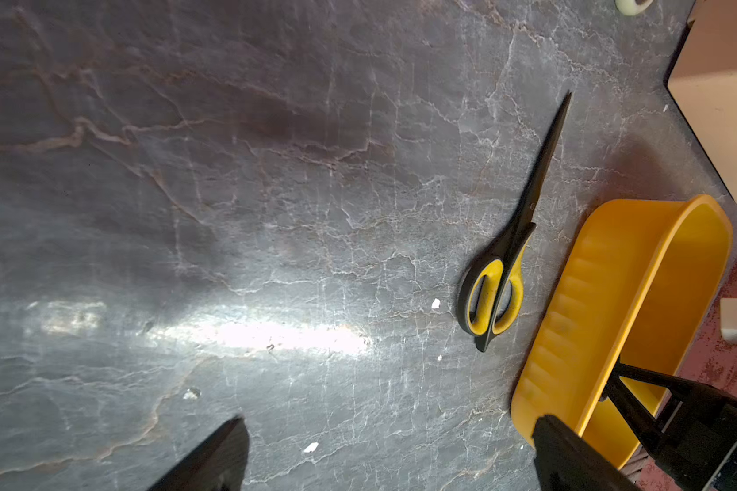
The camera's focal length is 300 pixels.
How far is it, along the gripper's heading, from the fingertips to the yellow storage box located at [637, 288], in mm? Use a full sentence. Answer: Moving straight along its axis, the tool tip reaches the level of the yellow storage box located at [637, 288] after 114mm.
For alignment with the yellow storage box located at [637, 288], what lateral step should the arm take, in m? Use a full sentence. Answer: The side offset from the fingertips to the yellow storage box located at [637, 288] works out to 0.171m right.
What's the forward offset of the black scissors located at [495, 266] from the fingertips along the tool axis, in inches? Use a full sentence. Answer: The forward offset of the black scissors located at [495, 266] from the gripper's fingertips along the gripper's axis is 4.8in.
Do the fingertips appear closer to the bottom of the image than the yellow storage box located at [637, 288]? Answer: Yes.
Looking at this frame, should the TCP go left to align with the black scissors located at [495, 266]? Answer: no
